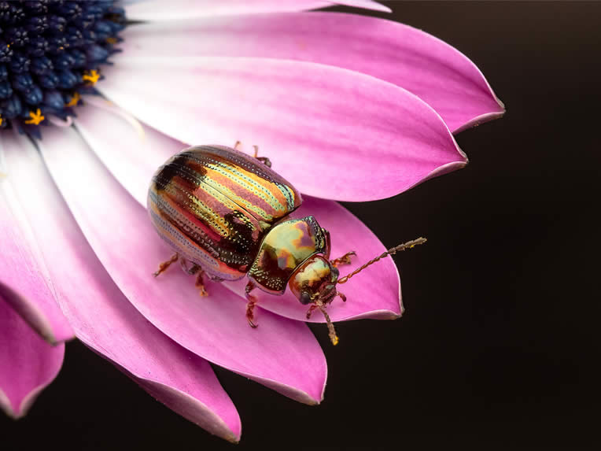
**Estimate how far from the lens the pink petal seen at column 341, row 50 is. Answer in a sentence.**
In this image, the depth of the pink petal seen at column 341, row 50 is roughly 4.5 cm.

